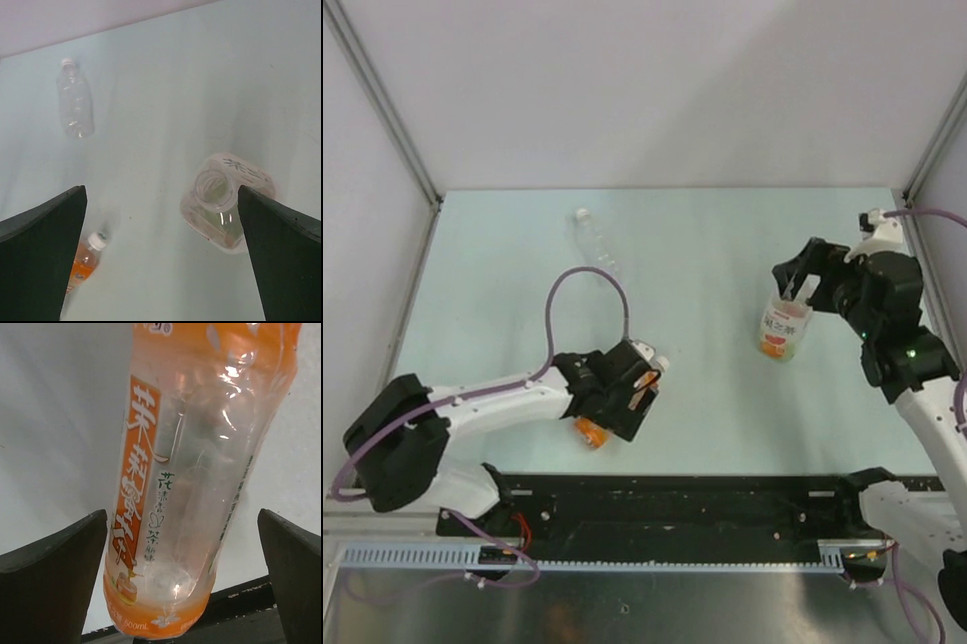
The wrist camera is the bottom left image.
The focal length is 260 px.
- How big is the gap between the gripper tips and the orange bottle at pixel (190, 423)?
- 7.4 cm from the fingertips.
